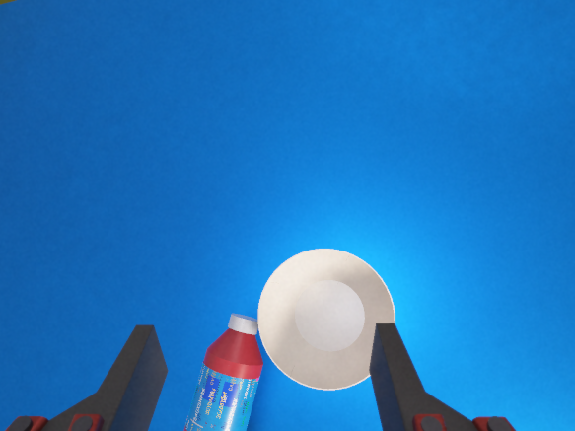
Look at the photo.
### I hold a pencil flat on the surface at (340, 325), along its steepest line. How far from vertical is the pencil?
90 deg

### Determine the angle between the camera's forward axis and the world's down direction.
18 deg

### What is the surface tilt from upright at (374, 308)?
34 deg

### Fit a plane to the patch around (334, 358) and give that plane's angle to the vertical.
38 deg

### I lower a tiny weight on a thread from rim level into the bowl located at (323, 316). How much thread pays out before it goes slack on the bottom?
2.1 inches

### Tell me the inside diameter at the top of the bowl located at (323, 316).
4.7 inches

